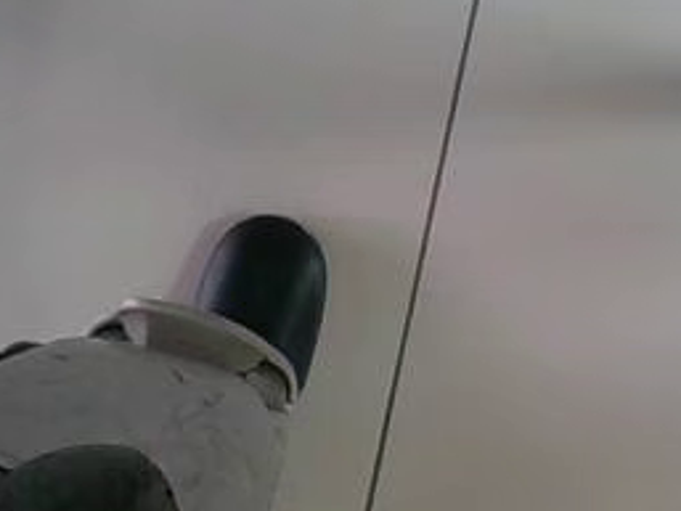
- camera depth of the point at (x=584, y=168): 600 mm
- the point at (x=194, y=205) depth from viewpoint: 603 mm
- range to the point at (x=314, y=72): 601 mm
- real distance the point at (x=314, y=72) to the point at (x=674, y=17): 199 mm
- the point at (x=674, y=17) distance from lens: 594 mm
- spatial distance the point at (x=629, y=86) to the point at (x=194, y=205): 248 mm
